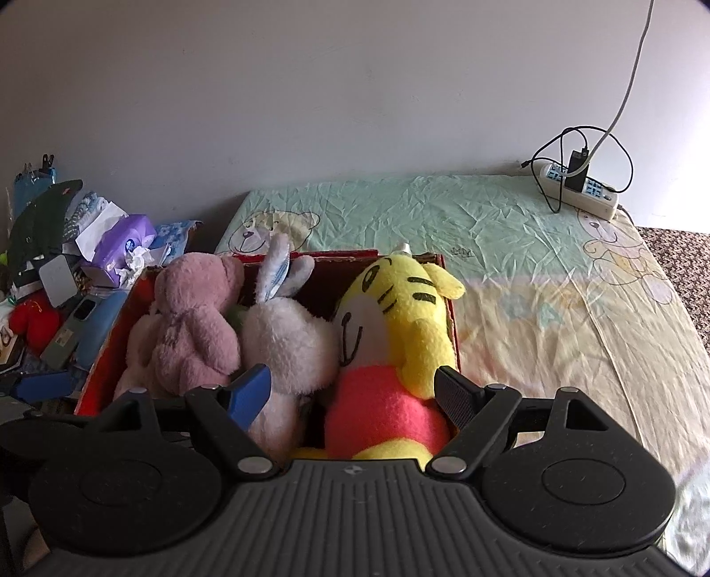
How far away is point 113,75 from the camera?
43.0cm

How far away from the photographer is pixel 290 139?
0.576 metres

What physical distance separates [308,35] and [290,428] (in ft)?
1.850

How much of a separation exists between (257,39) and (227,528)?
62.5 centimetres

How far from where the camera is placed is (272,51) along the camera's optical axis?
1.471 feet

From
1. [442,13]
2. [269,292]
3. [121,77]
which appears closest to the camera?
[269,292]

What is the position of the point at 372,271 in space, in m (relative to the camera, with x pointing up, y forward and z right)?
(0.011, 0.229, 0.010)

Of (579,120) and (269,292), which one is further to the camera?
(579,120)

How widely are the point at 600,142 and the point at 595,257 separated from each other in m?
0.182

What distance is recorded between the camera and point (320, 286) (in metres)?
0.282

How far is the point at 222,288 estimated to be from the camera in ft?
0.727

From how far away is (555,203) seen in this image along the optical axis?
1.696ft

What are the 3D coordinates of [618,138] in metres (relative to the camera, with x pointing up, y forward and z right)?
(0.327, 0.493, 0.570)

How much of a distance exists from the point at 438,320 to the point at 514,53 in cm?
53.6

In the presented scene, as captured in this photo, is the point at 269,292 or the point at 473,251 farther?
the point at 473,251

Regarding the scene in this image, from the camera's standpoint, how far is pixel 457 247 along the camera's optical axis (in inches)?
18.16

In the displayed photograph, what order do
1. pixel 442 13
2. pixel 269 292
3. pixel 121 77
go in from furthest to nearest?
pixel 121 77 > pixel 442 13 > pixel 269 292

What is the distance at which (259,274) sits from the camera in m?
0.223

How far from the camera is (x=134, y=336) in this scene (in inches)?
9.45

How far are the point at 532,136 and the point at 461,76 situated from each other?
0.622 feet

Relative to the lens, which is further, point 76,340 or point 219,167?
point 219,167

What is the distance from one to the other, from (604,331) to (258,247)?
51.7 cm

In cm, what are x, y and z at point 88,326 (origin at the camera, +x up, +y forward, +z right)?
(-6.1, 39.2, -42.6)
